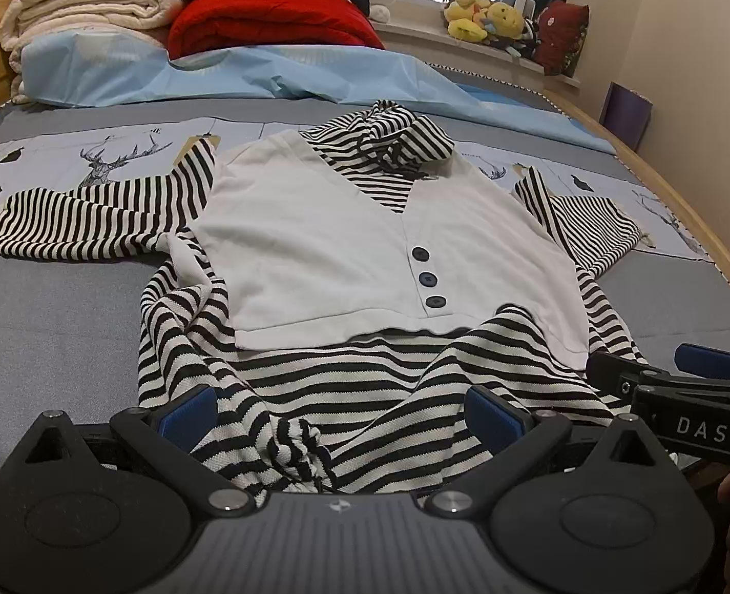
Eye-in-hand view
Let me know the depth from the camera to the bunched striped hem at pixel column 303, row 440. 9.6 inches
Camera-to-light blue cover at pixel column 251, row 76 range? 30.5 inches
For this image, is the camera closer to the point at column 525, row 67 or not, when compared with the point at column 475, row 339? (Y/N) N
